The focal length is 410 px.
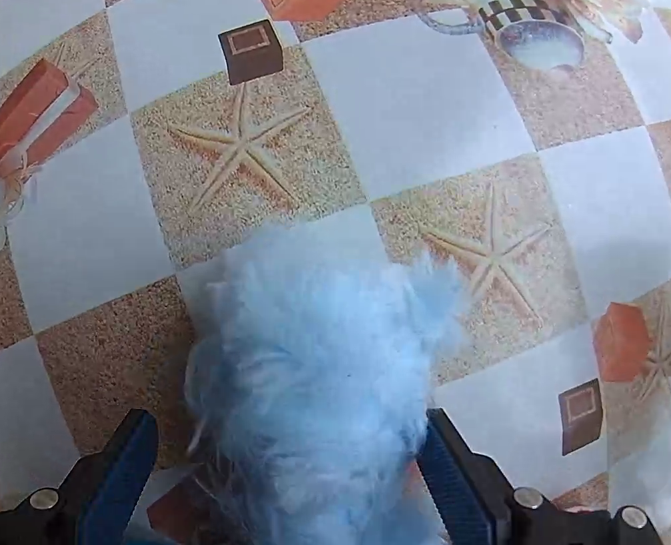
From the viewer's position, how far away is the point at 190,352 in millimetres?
123

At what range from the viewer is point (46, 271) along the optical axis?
0.125 m

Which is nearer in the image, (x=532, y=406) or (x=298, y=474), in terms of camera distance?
(x=298, y=474)

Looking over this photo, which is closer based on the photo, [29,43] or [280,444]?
[280,444]

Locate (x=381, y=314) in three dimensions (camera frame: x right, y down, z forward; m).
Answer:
(0.013, 0.012, 0.114)

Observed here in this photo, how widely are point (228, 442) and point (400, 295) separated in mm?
65

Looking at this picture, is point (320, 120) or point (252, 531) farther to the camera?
point (320, 120)

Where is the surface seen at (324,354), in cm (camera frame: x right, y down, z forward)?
(-0.3, 2.2, 10.6)

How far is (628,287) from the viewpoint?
0.128 meters

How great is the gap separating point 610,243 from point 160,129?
0.166 meters

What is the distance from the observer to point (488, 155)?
0.129 m

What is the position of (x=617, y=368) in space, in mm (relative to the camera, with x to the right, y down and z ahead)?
(109, 33, 127)

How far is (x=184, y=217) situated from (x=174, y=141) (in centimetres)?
2.8

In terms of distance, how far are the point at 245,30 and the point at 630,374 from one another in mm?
193

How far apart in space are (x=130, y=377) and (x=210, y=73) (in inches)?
4.34

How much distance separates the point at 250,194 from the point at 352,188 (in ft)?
0.105

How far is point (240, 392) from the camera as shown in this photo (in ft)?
0.338

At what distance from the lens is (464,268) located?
0.417ft

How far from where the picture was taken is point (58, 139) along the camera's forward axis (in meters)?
0.126

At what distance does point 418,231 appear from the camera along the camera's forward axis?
0.127 metres

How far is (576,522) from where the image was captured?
0.065m
